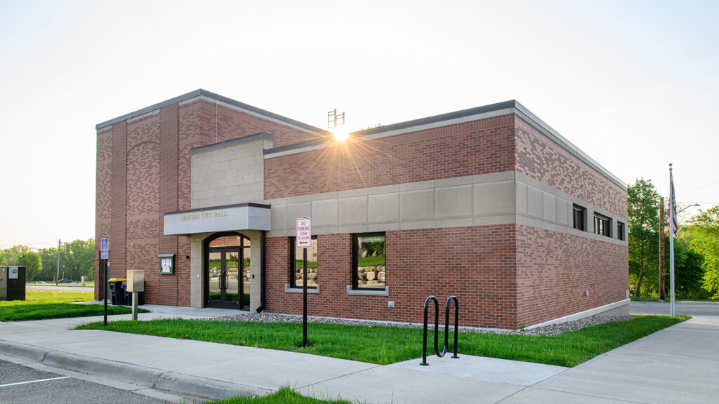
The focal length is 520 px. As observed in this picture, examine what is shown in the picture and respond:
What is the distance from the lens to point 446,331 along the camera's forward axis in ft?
29.4

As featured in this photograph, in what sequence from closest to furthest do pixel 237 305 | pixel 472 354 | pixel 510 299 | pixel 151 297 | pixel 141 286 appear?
pixel 472 354 < pixel 510 299 < pixel 141 286 < pixel 237 305 < pixel 151 297

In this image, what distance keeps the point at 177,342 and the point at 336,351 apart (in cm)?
381

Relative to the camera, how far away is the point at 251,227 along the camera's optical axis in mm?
17641

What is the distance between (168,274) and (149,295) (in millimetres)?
1897

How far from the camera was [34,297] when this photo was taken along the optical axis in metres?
32.1

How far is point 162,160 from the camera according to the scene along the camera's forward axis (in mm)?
23000

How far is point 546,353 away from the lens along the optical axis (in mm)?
9203

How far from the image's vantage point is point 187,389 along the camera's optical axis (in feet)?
24.2

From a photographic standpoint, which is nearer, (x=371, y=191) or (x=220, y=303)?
(x=371, y=191)

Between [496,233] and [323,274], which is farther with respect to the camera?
[323,274]

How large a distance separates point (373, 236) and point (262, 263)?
15.3ft

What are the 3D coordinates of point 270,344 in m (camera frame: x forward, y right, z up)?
(10.47, -1.78, -2.85)

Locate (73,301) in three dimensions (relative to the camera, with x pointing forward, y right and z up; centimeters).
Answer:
(2538, -1388, -482)

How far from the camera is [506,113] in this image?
43.9 ft

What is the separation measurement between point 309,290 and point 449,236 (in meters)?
5.50

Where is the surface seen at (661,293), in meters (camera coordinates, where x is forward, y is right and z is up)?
(37.41, 21.56, -6.55)

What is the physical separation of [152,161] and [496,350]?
62.9 ft

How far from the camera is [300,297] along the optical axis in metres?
17.1

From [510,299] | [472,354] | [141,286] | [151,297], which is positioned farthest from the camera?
[151,297]

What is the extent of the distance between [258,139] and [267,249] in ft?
13.1

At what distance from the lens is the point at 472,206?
542 inches

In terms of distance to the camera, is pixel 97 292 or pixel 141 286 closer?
pixel 141 286
